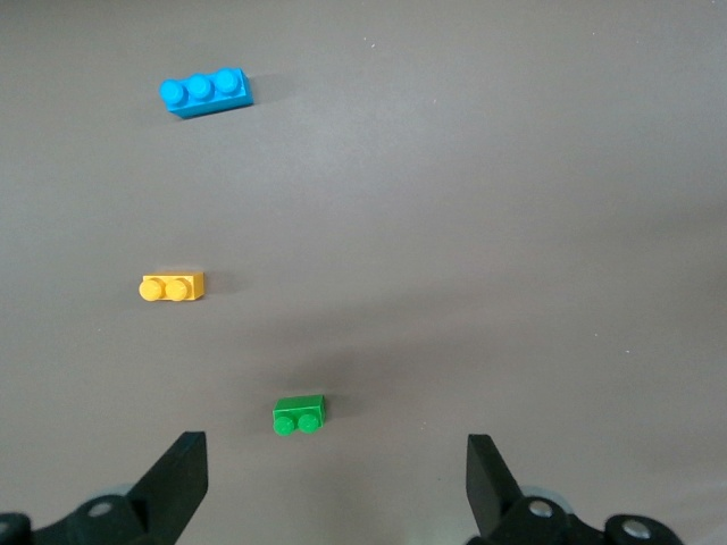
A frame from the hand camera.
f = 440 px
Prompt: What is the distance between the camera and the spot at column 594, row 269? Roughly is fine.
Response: 60 cm

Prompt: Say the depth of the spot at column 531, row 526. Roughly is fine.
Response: 10 cm

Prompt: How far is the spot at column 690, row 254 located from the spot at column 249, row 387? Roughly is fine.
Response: 63 cm

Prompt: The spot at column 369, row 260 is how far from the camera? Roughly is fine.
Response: 58 cm

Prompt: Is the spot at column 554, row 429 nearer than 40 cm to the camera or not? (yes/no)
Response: no

